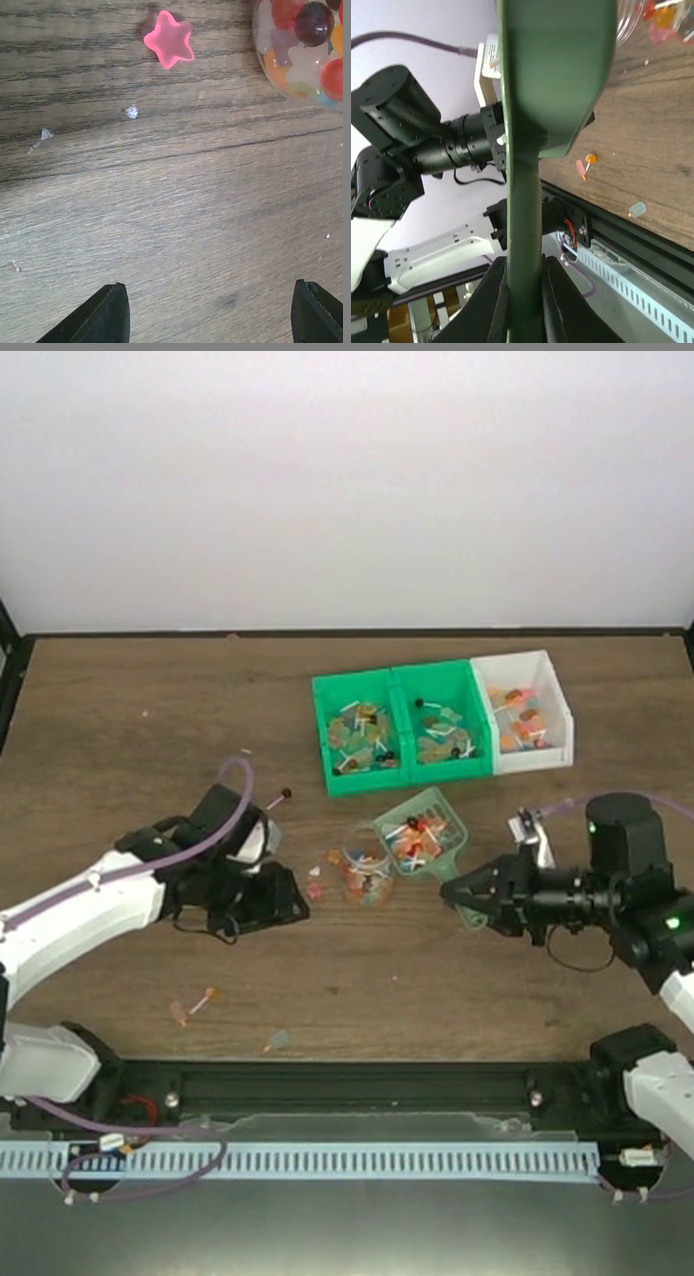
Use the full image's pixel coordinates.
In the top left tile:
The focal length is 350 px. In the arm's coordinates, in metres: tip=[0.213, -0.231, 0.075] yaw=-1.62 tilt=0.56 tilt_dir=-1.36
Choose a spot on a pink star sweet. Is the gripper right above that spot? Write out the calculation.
Pink star sweet: at (169, 39)
Going straight down, the gripper lands at: (128, 215)
Error right in the picture ≈ 0.019 m
Error up in the picture ≈ 0.072 m
Picture right, in the arm's axes = (cos(yaw), sin(yaw)) = (cos(-1.62), sin(-1.62)) = (-0.049, -0.999)
Picture up, in the arm's axes = (-sin(yaw), cos(yaw)) = (0.999, -0.049)
Move = error right × picture right + error up × picture up = 0.019 × (-0.049, -0.999) + 0.072 × (0.999, -0.049) = (0.071, -0.023) m
New position = tip + move = (0.213, -0.231) + (0.071, -0.023) = (0.284, -0.254) m
Length of the move = √(0.071² + (-0.023)²) = 0.075 m
Lined up (within 0.02 m)? 0.075 ≥ 0.02, so no
